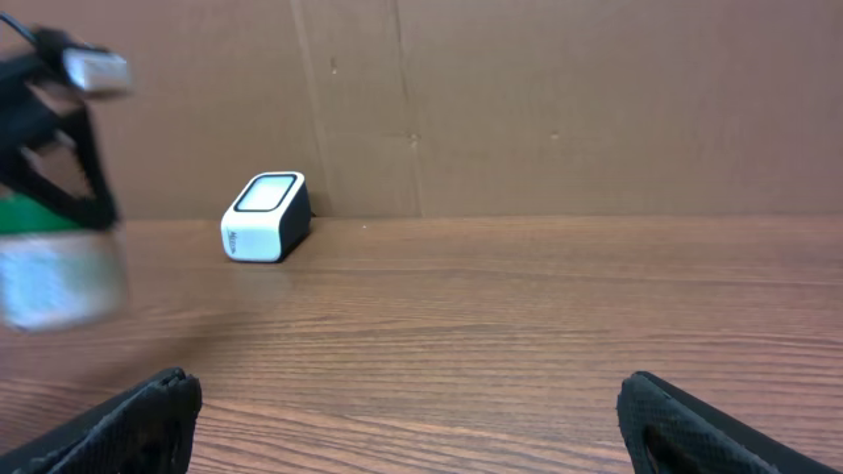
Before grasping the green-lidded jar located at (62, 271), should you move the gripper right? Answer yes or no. no
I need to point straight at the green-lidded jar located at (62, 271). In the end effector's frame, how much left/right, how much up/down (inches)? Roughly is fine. 9 in left; 2 in down
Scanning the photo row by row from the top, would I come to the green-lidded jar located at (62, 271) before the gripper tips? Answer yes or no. yes
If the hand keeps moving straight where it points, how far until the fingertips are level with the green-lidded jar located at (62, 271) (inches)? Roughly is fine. 6 in
